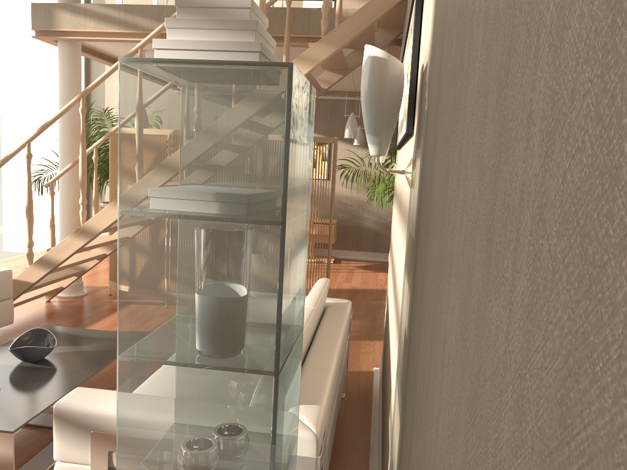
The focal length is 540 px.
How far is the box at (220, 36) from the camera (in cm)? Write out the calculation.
Edges: (165, 24), (273, 38)
Actual size ~ 24.7 cm
Size in pixels = sqrt((273 - 165)**2 + (38 - 24)**2) = 109 px
Distance = focal length * actual size / size in pixels = 540 * 24.7 / 109 = 122.4 cm
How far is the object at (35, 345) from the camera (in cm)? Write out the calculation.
Edges: (17, 358), (50, 331)
Actual size ~ 22.3 cm
Size in pixels = sqrt((50 - 17)**2 + (358 - 331)**2) = 43 px
Distance = focal length * actual size / size in pixels = 540 * 22.3 / 43 = 280.0 cm
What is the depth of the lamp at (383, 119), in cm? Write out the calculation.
Edges: (378, 48), (389, 173)
Actual size ~ 32.3 cm
Size in pixels = sqrt((389 - 378)**2 + (173 - 48)**2) = 125 px
Distance = focal length * actual size / size in pixels = 540 * 32.3 / 125 = 139.5 cm
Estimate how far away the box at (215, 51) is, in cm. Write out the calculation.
Edges: (153, 48), (271, 51)
Actual size ~ 26.8 cm
Size in pixels = sqrt((271 - 153)**2 + (51 - 48)**2) = 118 px
Distance = focal length * actual size / size in pixels = 540 * 26.8 / 118 = 122.6 cm
